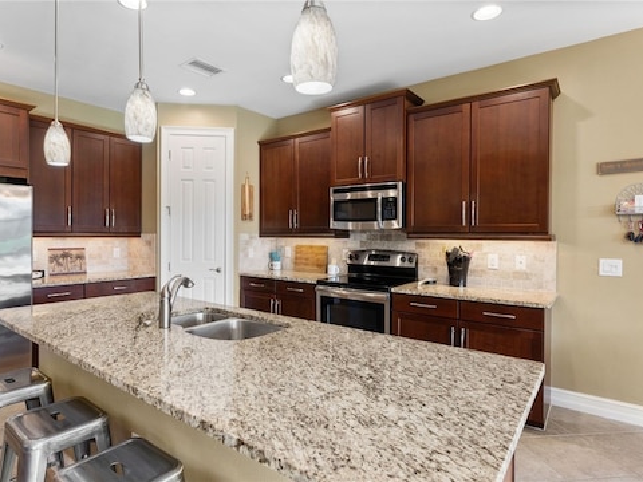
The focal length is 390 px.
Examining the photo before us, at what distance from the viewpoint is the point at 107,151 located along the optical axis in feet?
13.0

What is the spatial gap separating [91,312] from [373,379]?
163 cm

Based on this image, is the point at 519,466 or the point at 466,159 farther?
the point at 466,159

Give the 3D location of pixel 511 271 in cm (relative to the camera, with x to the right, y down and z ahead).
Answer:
(152, 24, 332)

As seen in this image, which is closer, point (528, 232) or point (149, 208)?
point (528, 232)

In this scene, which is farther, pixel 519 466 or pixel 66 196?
pixel 66 196

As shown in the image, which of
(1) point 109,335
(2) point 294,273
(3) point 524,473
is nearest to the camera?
(1) point 109,335

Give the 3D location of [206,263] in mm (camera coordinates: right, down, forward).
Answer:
(-1245, 238, 4112)

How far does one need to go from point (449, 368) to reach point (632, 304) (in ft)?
7.79

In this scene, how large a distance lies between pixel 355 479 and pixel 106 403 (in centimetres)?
154

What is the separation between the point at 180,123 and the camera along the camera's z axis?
4.04m

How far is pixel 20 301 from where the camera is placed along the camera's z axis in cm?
297

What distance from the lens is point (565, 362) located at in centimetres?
315

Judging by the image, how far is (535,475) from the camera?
2239 millimetres

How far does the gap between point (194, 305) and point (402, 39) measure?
2365 mm

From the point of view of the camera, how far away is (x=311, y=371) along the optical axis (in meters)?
1.24

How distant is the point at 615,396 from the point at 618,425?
0.19m

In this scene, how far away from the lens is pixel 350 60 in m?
3.20

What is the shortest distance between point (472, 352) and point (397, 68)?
2672 mm

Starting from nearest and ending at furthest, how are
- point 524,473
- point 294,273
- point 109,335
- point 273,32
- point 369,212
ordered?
point 109,335
point 524,473
point 273,32
point 369,212
point 294,273

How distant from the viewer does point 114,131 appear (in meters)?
4.11

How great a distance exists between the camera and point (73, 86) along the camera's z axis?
11.5 ft

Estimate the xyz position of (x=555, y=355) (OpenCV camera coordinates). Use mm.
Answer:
(1786, 885, 3192)
